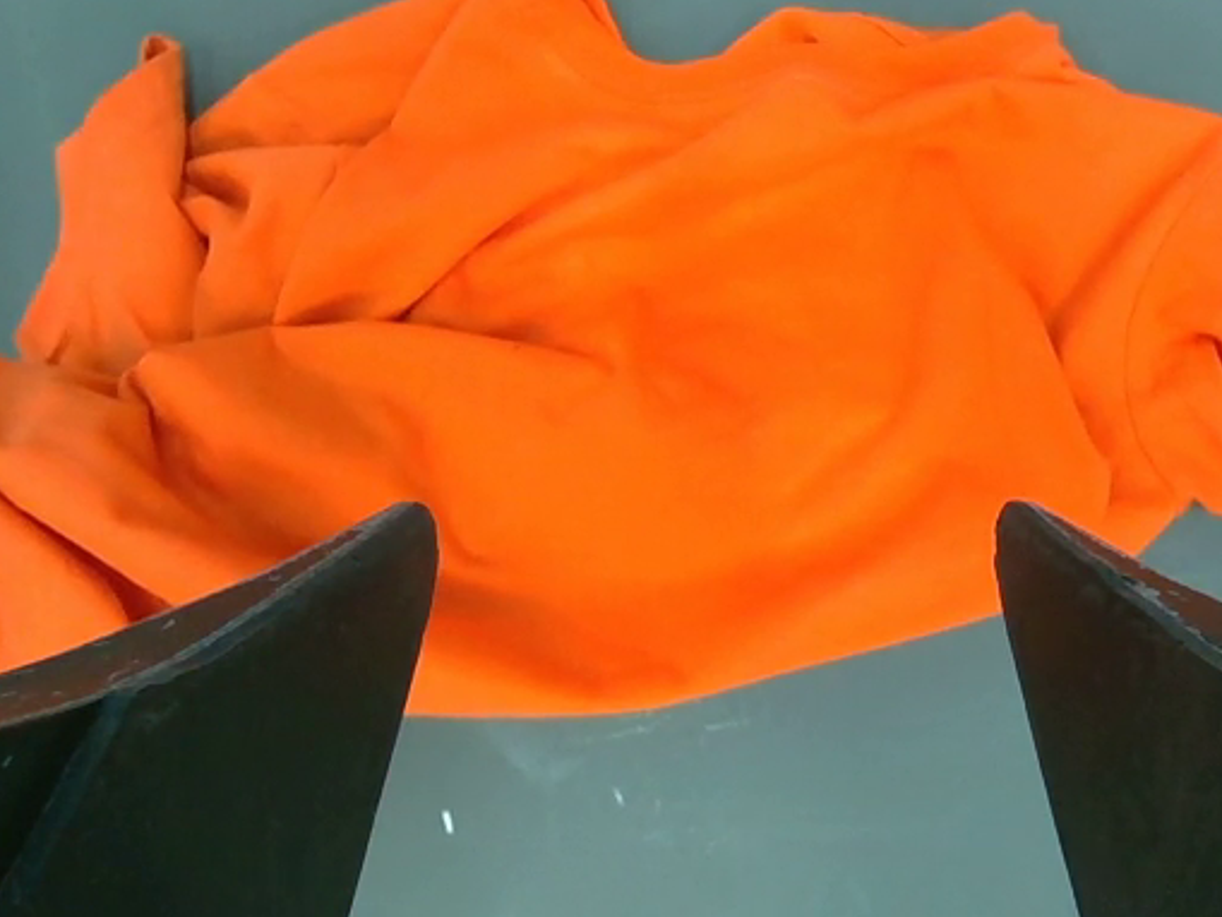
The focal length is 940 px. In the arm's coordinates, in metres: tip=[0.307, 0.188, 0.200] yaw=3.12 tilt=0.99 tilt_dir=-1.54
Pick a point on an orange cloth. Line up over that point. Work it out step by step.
Orange cloth: at (719, 339)
Where the gripper would land: (755, 514)
Offset right in the image ~ -0.013 m
Offset up in the image ~ 0.059 m
Image right, in the arm's axes = (cos(yaw), sin(yaw)) = (cos(3.12), sin(3.12)) = (-1.000, 0.022)
Image up, in the arm's axes = (-sin(yaw), cos(yaw)) = (-0.022, -1.000)
Move = offset right * image right + offset up * image up = -0.013 * (-1.000, 0.022) + 0.059 * (-0.022, -1.000) = (0.012, -0.059) m
New position = tip + move = (0.307, 0.188) + (0.012, -0.059) = (0.319, 0.129) m
Length of the move = sqrt(0.012**2 + (-0.059)**2) = 0.060 m
Already lined up (within 0.02 m)? 0.060 >= 0.02, so no
